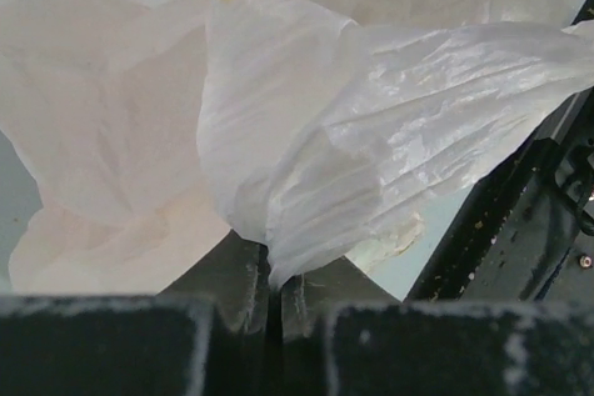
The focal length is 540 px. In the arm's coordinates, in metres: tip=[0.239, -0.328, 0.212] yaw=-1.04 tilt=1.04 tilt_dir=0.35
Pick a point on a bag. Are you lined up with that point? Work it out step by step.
Bag: pixel (377, 124)
Going straight down, the gripper lands at: (279, 205)
Gap right in the picture ≈ -0.002 m
Gap up in the picture ≈ 0.013 m
Picture right, in the arm's axes = (cos(yaw), sin(yaw)) = (cos(-1.04), sin(-1.04)) = (0.506, -0.862)
Picture up, in the arm's axes = (-sin(yaw), cos(yaw)) = (0.862, 0.506)
Move = gap right × picture right + gap up × picture up = -0.002 × (0.506, -0.862) + 0.013 × (0.862, 0.506) = (0.010, 0.008) m
Goal = tip + move = (0.239, -0.328) + (0.010, 0.008) = (0.249, -0.320) m
Distance to move = √(0.010² + 0.008²) = 0.013 m
Lined up (within 0.02 m)? 0.013 < 0.02, so yes
